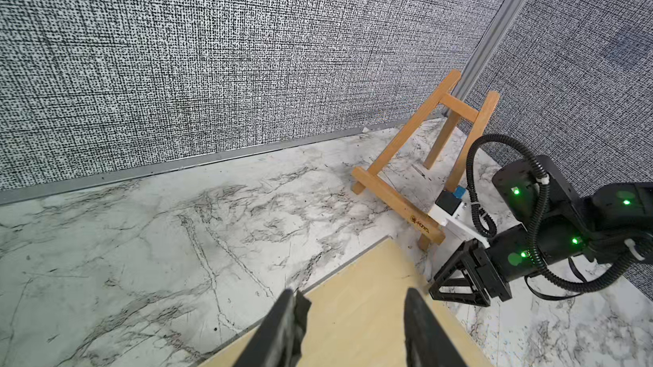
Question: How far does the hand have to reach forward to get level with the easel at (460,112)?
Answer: Estimated 35.0 cm.

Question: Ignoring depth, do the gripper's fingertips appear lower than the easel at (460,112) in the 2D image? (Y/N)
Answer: Y.

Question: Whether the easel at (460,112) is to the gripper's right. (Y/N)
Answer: Y.

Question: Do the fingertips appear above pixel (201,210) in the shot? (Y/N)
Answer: N.

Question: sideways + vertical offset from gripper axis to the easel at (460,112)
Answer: The gripper should go 19.0 cm to the right and 5.9 cm down.

